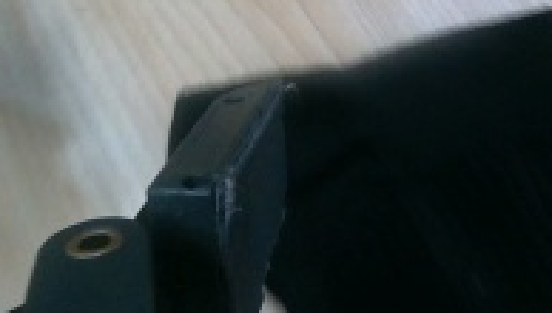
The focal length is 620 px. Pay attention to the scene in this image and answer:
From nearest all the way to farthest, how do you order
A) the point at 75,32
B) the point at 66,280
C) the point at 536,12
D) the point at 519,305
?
the point at 66,280, the point at 519,305, the point at 536,12, the point at 75,32

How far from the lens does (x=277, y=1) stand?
7.09 inches

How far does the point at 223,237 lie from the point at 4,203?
0.382 feet

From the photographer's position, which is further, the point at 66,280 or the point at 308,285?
the point at 308,285

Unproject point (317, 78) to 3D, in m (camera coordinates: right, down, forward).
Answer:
(0.011, -0.021, 0.167)

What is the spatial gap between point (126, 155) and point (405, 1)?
0.09 m

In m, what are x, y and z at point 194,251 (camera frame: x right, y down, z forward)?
(-0.009, 0.011, 0.073)

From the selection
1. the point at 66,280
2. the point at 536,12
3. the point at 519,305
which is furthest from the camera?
the point at 536,12

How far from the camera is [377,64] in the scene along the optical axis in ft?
0.54

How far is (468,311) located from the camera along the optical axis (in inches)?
5.58

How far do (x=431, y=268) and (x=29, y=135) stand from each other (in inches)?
4.37

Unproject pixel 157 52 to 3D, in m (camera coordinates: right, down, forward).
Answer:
(-0.033, -0.030, 0.180)

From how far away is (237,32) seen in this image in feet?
0.58

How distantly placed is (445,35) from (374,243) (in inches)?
2.42

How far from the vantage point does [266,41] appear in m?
0.18

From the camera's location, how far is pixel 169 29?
0.18 meters

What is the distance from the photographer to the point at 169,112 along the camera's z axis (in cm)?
17.3

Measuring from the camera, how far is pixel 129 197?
0.545 feet

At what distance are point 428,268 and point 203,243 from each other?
8.7cm

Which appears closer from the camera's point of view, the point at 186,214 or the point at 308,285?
the point at 186,214

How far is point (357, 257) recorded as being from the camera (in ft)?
0.49
